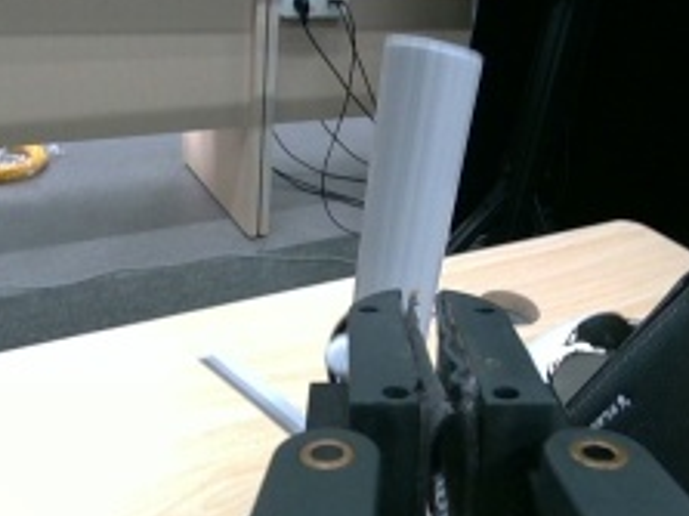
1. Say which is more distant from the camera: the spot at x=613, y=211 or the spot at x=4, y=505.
the spot at x=613, y=211
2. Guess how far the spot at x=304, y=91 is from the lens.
approx. 1.65 m
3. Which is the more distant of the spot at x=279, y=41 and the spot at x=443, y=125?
the spot at x=279, y=41
